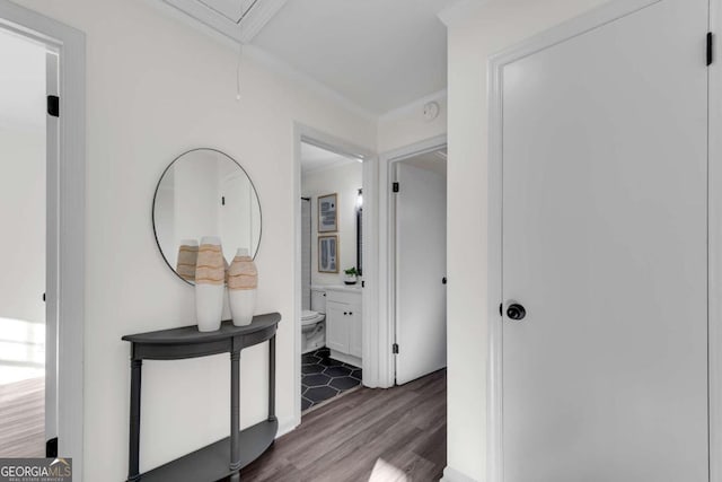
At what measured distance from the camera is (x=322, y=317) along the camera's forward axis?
356cm

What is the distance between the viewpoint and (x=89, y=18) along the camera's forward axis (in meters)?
1.34

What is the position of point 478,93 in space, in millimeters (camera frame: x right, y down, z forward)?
(582, -729, 1506)

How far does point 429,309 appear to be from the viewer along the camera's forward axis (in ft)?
9.98

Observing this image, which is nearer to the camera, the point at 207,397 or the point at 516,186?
the point at 516,186

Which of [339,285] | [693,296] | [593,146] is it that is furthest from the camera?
[339,285]

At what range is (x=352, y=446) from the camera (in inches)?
74.1

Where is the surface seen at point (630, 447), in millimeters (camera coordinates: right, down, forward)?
(966, 741, 1096)

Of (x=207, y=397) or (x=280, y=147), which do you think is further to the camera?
(x=280, y=147)

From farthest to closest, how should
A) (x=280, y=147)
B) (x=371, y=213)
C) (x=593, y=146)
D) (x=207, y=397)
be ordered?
(x=371, y=213), (x=280, y=147), (x=207, y=397), (x=593, y=146)

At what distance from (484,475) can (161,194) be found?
209 cm

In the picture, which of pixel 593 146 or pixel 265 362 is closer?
pixel 593 146

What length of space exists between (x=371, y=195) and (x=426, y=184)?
0.67 metres

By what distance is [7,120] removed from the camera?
293 centimetres

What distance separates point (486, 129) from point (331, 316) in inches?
103

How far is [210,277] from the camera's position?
5.01 feet

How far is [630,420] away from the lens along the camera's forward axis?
1.10 m

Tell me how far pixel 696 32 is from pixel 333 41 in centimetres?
160

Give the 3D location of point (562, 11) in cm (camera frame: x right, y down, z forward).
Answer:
(83, -95, 126)

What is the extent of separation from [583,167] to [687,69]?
39 cm

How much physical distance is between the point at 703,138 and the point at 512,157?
0.58 metres

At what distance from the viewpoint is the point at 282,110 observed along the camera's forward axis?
2.09 meters

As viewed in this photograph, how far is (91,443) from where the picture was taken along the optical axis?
133 centimetres
